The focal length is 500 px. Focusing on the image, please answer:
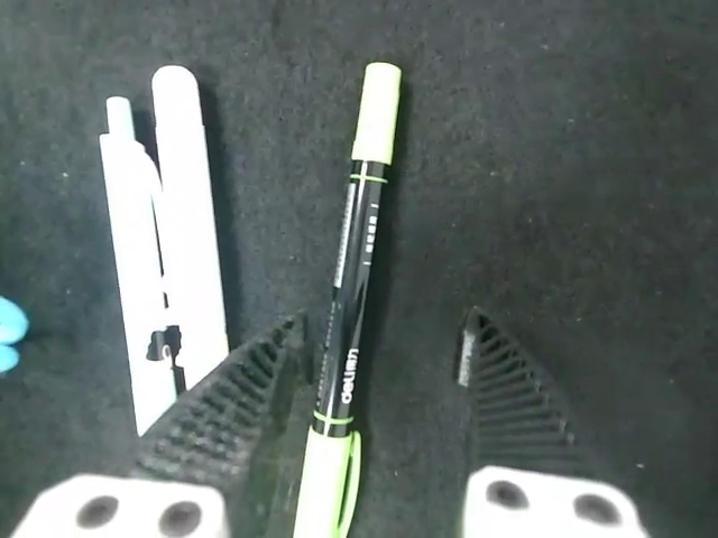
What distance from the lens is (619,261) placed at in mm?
147

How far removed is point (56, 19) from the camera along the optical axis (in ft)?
0.485

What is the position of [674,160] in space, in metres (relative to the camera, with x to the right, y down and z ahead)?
(0.087, -0.031, 0.146)

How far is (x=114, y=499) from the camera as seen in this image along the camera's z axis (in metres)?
0.074

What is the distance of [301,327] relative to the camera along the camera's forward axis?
0.121 m

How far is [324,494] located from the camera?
0.134 metres

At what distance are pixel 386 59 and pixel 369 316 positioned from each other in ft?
0.245

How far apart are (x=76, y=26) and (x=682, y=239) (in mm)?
187

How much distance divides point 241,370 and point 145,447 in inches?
0.97

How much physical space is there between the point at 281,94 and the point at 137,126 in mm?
43

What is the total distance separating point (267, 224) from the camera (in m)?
0.149

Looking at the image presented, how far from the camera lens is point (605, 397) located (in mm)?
149

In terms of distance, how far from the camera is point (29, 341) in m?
0.151

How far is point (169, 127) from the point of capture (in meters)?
0.137

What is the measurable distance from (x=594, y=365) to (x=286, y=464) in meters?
0.094

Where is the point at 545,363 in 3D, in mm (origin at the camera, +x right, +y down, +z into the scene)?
(51, 28, 149)

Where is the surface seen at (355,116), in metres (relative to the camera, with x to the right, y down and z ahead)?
(-0.005, -0.045, 0.147)
